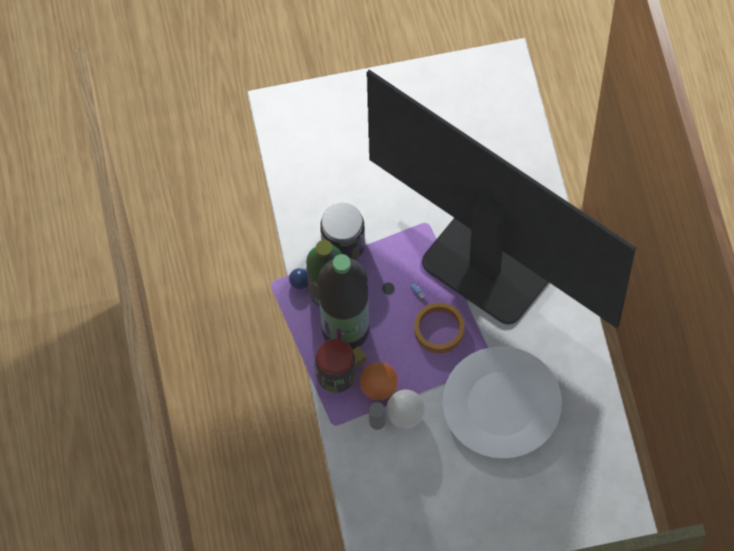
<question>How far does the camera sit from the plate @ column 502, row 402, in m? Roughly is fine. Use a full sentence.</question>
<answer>In camera coordinates, the plate @ column 502, row 402 has a depth of 4.5 m.</answer>
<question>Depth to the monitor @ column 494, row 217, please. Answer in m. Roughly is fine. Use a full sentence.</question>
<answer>The monitor @ column 494, row 217 sits 4.3 m from the camera.</answer>
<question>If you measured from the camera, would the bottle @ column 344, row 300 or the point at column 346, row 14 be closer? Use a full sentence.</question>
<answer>In this photo, of the bottle @ column 344, row 300 and the point at column 346, row 14, the one closer to the camera is the bottle @ column 344, row 300.</answer>
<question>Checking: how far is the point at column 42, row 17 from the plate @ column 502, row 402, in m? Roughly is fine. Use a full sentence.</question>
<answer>The vector from the point at column 42, row 17 to the plate @ column 502, row 402 has a length of 1.9 m.</answer>
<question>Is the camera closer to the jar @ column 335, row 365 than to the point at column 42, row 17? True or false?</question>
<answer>true</answer>
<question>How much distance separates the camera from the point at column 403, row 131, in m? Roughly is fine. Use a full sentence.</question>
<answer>From the look of it, the point at column 403, row 131 is 4.3 m from the camera.</answer>
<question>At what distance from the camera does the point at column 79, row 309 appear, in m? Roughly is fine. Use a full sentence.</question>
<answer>The depth at the point at column 79, row 309 is 5.5 m.</answer>
